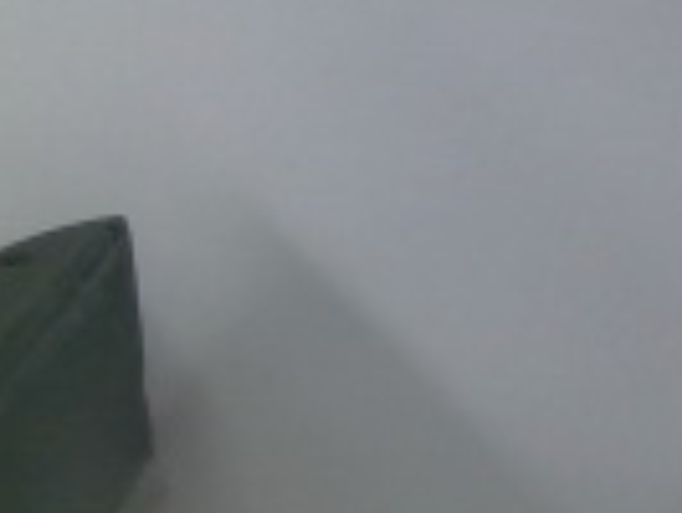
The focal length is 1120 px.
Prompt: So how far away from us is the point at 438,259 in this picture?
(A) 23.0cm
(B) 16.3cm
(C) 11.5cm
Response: (B) 16.3cm

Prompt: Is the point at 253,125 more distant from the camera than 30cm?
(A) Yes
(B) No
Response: (B) No

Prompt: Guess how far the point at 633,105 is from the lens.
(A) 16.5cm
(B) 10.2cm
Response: (A) 16.5cm

